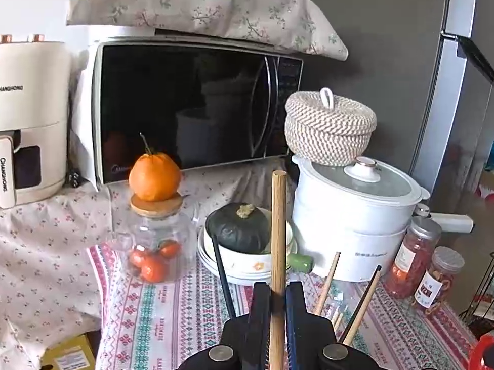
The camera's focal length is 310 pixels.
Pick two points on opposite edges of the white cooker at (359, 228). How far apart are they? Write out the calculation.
Physical size ≈ 22.2 cm
Opposite edges: (359, 280), (361, 157)
Apparent size = √((361 - 359)² + (280 - 157)²) = 123 px
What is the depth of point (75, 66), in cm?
46.2
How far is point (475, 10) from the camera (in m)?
0.487
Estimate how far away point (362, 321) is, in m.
0.472
